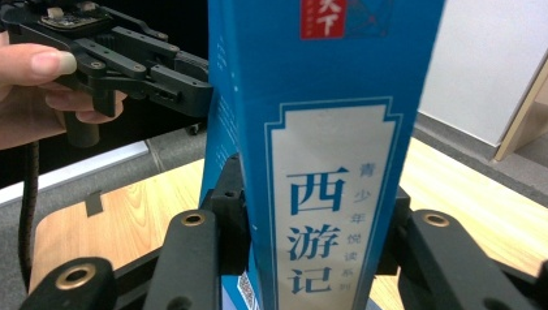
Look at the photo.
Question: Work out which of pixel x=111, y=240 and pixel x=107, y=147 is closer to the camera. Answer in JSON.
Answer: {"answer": "pixel x=111, y=240"}

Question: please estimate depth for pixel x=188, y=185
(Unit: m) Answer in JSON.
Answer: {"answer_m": 0.438}

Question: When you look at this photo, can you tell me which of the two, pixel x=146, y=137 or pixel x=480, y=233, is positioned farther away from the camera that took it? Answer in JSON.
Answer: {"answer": "pixel x=146, y=137"}

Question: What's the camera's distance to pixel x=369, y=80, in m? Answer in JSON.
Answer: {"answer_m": 0.043}

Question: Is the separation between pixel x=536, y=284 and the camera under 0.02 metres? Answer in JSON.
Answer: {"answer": false}

